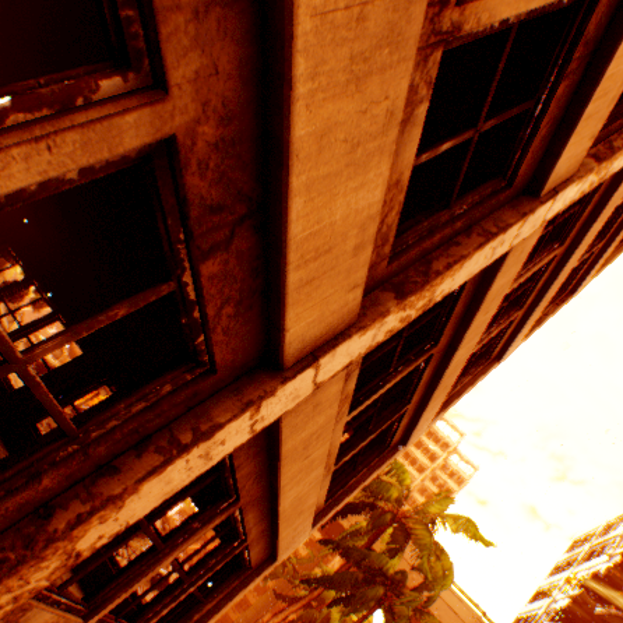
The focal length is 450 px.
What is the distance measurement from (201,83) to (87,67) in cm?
33

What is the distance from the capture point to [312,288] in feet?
8.02

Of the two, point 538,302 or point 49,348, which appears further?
point 538,302

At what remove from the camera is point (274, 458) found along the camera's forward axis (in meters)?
3.84

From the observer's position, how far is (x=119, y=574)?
3.50 metres

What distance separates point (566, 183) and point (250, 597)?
64.4 m

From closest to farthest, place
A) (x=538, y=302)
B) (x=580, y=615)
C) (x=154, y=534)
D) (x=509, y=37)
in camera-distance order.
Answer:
(x=509, y=37) < (x=154, y=534) < (x=538, y=302) < (x=580, y=615)

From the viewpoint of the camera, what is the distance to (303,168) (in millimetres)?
1858

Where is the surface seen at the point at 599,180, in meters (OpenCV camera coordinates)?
(3.13, -1.38, 5.20)

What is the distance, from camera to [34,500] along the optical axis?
6.69ft

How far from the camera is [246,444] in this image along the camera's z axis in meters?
3.39

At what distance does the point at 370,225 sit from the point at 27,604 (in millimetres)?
3083

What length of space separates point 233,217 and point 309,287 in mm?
643

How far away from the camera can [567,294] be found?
35.7 feet

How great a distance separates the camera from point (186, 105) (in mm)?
1498

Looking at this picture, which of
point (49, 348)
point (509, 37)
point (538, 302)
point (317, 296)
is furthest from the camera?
point (538, 302)

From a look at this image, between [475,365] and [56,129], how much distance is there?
28.8 feet

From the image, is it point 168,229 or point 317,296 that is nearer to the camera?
point 168,229

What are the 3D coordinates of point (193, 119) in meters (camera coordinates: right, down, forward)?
(-0.39, -0.62, 1.54)

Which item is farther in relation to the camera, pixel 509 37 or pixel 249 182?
pixel 509 37

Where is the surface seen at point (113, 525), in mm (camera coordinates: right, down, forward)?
(-1092, 1185, 2300)

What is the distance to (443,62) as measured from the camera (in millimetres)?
4675

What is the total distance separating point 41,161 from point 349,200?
4.35 ft
